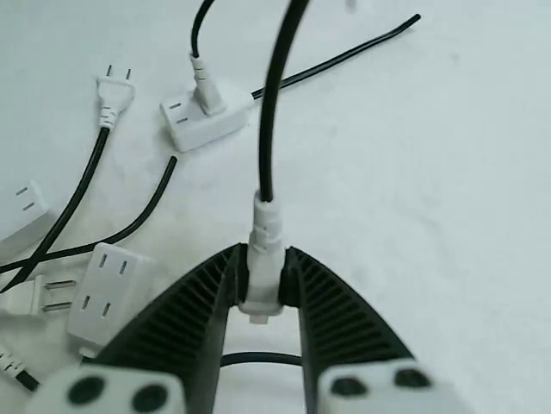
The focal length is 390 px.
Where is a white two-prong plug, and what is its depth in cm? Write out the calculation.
Pixel: (211, 111)
Opposite edges: (178, 148), (225, 81)
Size in the image = sqrt((225 - 178)^2 + (148 - 81)^2) = 82 px
True size ≈ 4.9 cm
Distance from the camera = focal length * true size / size in the image = 390 * 4.9 / 82 = 23.3 cm
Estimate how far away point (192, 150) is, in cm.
24.7
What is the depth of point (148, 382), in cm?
7.3
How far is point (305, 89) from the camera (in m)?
0.257
